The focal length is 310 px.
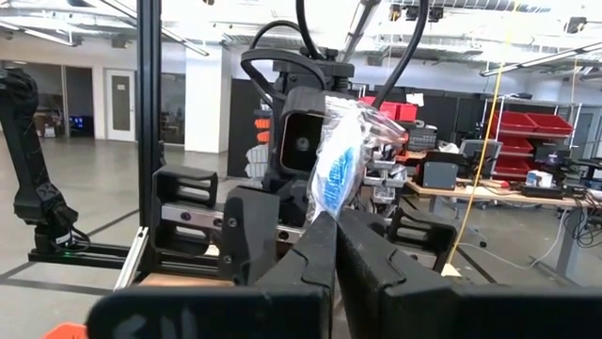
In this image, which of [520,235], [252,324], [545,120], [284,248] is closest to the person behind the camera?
[252,324]

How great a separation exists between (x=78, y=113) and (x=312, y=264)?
631.7 cm

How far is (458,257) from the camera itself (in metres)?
2.839

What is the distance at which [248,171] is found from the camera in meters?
2.856

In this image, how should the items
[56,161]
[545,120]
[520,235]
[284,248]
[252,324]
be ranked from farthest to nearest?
[56,161]
[545,120]
[520,235]
[284,248]
[252,324]

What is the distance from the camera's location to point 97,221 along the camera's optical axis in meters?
2.926

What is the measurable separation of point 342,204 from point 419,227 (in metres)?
0.107

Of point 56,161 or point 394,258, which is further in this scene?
point 56,161

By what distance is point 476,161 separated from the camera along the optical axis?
8.380 feet

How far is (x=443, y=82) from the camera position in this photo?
4.971m

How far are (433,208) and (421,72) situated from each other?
3250 millimetres

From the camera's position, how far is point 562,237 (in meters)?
2.563

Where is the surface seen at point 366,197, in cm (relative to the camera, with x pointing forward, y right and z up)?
(230.7, 48.6, -20.2)

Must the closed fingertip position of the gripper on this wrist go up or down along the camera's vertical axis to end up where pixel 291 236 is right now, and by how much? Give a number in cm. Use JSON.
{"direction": "down", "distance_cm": 2.1}

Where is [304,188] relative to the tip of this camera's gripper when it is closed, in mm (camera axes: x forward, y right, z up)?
(84, -9, 7)

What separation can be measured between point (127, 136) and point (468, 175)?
16.938 feet

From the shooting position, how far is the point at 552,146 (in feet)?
14.361

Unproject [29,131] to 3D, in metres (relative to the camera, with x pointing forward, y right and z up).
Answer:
(0.592, -0.540, 0.078)

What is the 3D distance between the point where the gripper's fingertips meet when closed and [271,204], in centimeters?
6.5

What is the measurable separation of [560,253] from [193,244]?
341.3 centimetres

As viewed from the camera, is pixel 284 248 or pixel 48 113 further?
pixel 48 113

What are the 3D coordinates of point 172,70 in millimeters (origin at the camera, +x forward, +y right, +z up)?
(5075, -2190, 1693)

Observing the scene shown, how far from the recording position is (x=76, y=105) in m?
5.012

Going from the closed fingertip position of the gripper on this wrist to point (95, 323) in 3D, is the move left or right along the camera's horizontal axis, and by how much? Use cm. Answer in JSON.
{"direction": "left", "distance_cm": 3.5}

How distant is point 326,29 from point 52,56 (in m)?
4.402

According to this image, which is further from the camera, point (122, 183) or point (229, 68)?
point (229, 68)

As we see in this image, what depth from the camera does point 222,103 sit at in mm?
5240
